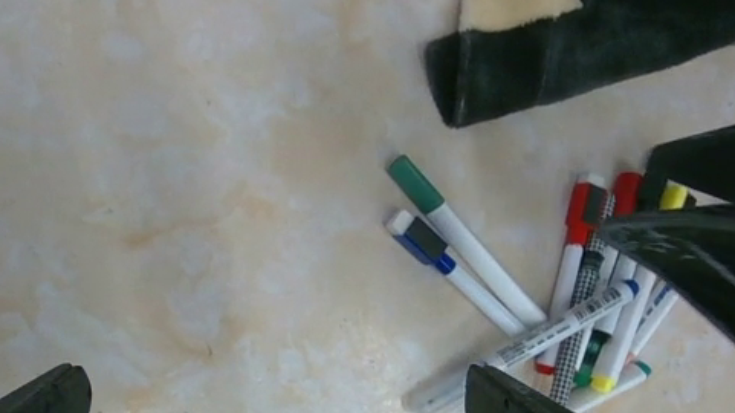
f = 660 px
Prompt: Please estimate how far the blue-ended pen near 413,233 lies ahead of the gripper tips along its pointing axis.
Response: Approx. 14.8 cm

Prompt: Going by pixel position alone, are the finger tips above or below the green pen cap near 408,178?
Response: Below

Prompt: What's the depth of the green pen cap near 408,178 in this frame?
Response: Approx. 32.5 cm

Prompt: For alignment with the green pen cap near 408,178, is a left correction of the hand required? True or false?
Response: False

